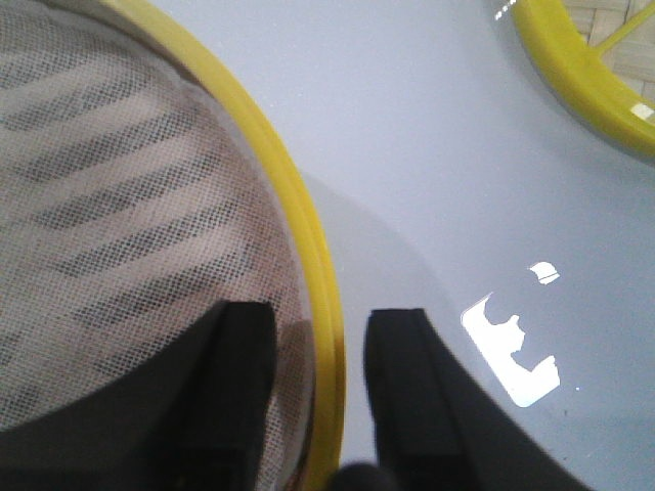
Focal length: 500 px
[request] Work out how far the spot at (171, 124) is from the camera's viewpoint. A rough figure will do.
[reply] Its depth is about 21 cm.
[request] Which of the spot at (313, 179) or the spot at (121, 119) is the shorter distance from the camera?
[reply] The spot at (121, 119) sits closer.
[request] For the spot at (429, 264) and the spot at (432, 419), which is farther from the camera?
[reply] My answer is the spot at (429, 264).
